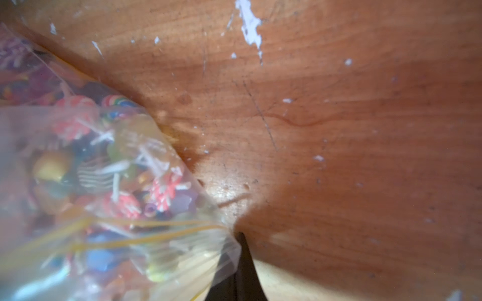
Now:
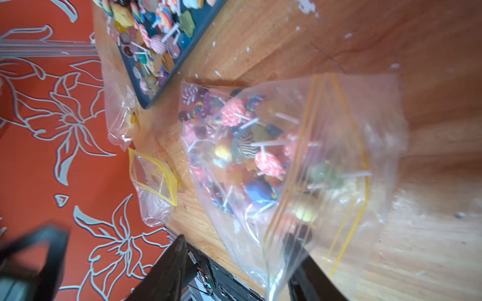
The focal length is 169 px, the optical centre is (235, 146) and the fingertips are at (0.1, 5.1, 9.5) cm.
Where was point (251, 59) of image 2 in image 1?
[158, 57]
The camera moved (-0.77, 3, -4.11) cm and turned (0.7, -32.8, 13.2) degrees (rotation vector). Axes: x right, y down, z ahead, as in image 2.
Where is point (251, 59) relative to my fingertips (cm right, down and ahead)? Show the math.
In image 1: (158, 57)
Lens distortion: small, but non-square pixels can throw off triangulation
Estimated depth ≈ 14.5 cm
Right of the camera ≈ 1.3 cm
Down from the camera ≈ -7.0 cm
From the fingertips = (right, down, depth) − fingertips = (1.3, -7.0, 14.5) − (0.1, 5.1, 9.5) = (1.2, -12.1, 5.0) cm
Is that point where the fingertips would close? no
